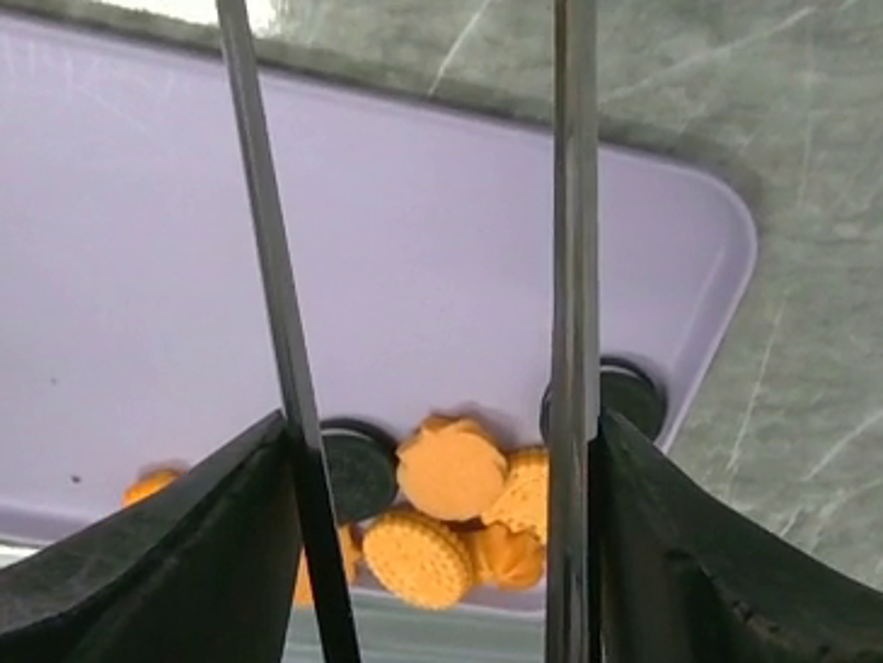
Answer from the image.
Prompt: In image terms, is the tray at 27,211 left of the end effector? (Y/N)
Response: Y

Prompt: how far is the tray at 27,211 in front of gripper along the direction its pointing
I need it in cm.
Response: 14.6 centimetres

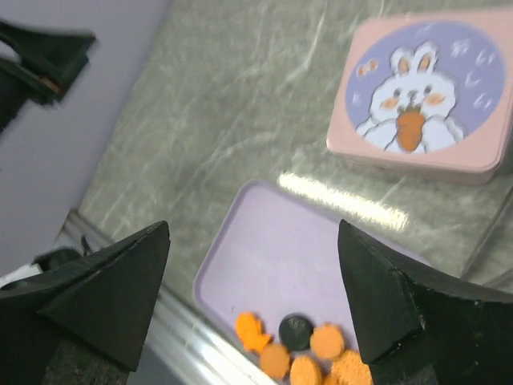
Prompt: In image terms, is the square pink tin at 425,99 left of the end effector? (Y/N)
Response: N

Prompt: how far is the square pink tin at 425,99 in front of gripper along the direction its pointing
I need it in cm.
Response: 21.8 centimetres

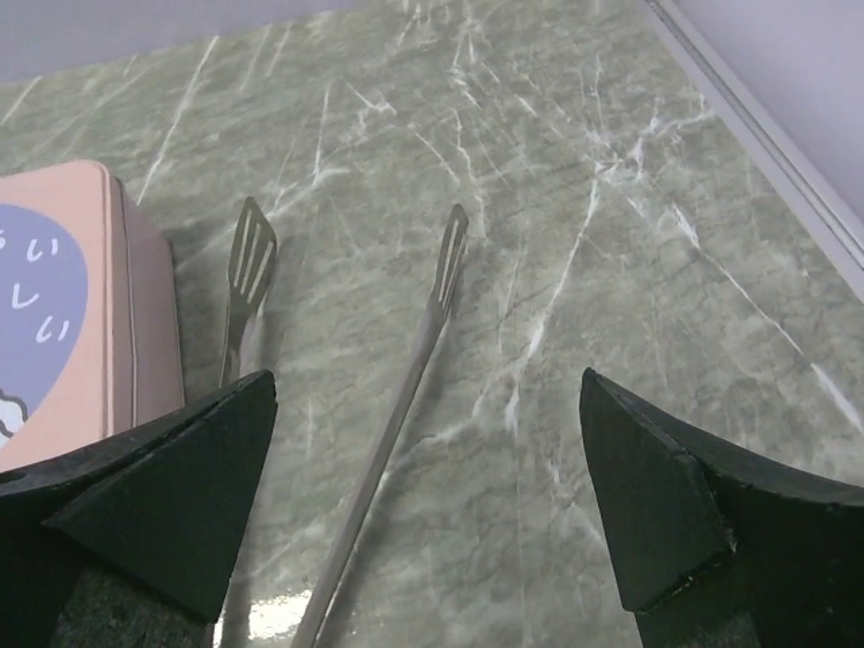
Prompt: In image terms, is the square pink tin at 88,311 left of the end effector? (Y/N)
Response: Y

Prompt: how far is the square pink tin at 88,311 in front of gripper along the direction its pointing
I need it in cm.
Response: 6.4 centimetres

